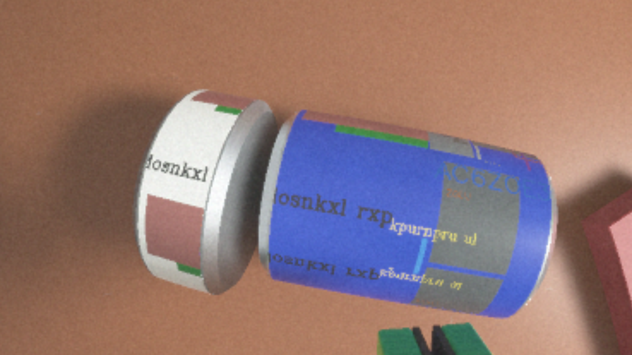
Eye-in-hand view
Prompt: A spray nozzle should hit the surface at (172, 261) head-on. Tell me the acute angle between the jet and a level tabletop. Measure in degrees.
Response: approximately 53 degrees

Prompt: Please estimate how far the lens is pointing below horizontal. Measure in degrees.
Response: approximately 84 degrees

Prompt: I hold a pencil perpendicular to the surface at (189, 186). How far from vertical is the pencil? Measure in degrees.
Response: approximately 5 degrees

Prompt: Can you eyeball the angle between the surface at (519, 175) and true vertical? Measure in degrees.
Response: approximately 49 degrees

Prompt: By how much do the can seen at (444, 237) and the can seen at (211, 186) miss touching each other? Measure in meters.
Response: approximately 0.008 m

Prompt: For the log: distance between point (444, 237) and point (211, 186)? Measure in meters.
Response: approximately 0.080 m

